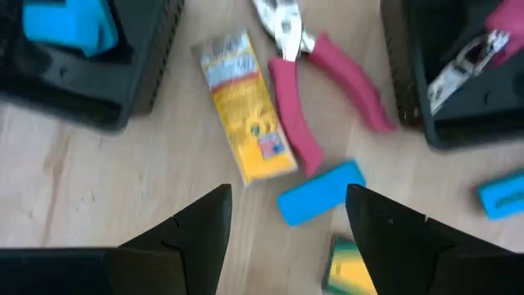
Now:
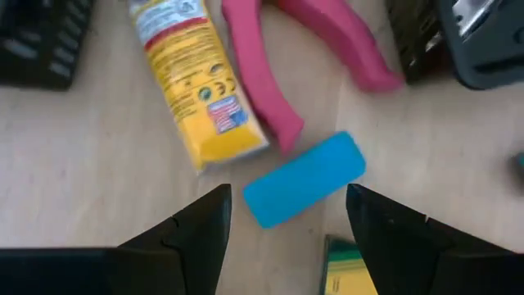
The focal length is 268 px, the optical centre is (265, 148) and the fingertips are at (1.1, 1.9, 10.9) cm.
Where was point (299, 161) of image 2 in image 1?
[319, 180]
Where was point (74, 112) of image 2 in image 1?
[149, 133]
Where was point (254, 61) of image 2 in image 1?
[291, 107]
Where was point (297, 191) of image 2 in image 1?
[316, 202]
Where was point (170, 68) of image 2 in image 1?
[231, 109]
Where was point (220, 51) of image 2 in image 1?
[267, 98]
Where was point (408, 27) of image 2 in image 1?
[403, 93]
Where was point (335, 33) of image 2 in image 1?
[351, 88]
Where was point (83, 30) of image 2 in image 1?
[163, 74]
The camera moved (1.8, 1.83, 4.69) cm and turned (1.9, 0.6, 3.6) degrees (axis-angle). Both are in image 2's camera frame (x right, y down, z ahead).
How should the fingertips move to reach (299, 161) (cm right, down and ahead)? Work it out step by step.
Same point in image 1: (319, 180)
Lens distortion: small
Corrected for the turn = (319, 180) rotated by (-1.9, -0.6, -3.6) degrees = (318, 186)
Shift in y = 186 - 161 = 25 px
Pixels from centre = 186 - 148 = 38 px
Depth = (focal length · move down - pixels from centre · move ahead) / shift = (268 · 1.83 - 38 · 4.69) / 25 = (490.44 - 178.22) / 25 = 312.22 / 25 = 12.5 cm
Right of the camera = (x - centre x) · depth / focal length = (299 - 265) · 12.5 / 268 = 1.6 cm
Down from the camera = (y - centre y) · depth / focal length = (161 - 148) · 12.5 / 268 = 0.6 cm
Offset = (right, down, depth) - fingertips = (1.6, 0.6, 12.5) - (1.1, 1.9, 10.9) = (0.5, -1.3, 1.6) cm
Between the fingers? no
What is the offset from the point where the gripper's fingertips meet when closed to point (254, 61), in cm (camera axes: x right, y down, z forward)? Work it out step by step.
Same point in image 1: (291, 107)
Lens distortion: small
Corrected for the turn = (291, 107) rotated by (-1.9, -0.6, -3.6) degrees = (286, 115)
Shift in y = 115 - 61 = 54 px
Pixels from centre = 115 - 148 = -33 px
Depth = (focal length · move down - pixels from centre · move ahead) / shift = (268 · 1.83 - (-33) · 4.69) / 54 = (490.44 - (-154.77)) / 54 = 645.21 / 54 = 11.9 cm
Right of the camera = (x - centre x) · depth / focal length = (254 - 265) · 11.9 / 268 = -0.5 cm
Down from the camera = (y - centre y) · depth / focal length = (61 - 148) · 11.9 / 268 = -3.9 cm
Offset = (right, down, depth) - fingertips = (-0.5, -3.9, 11.9) - (1.1, 1.9, 10.9) = (-1.6, -5.8, 1.0) cm
Between the fingers? no
